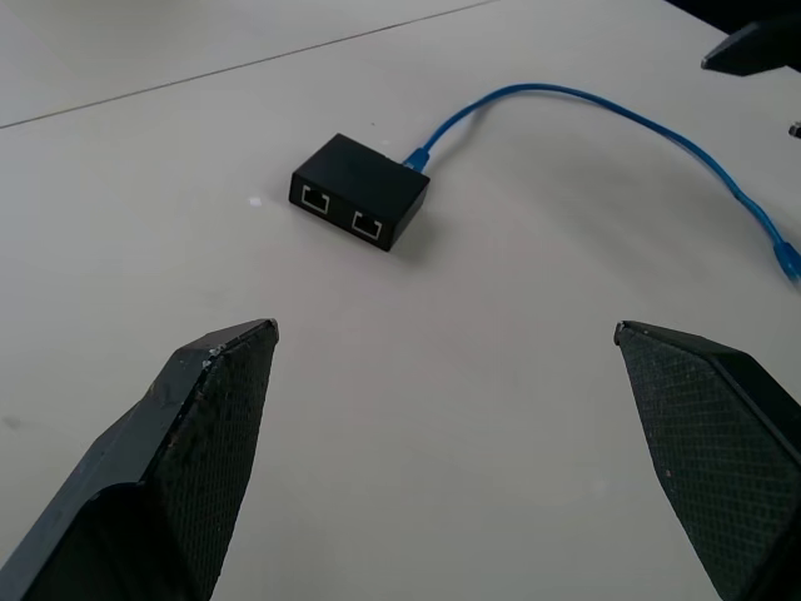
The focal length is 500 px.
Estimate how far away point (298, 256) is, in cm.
21.5
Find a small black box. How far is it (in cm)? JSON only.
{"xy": [348, 184], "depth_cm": 22.7}
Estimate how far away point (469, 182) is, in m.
0.272
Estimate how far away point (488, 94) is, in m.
0.334
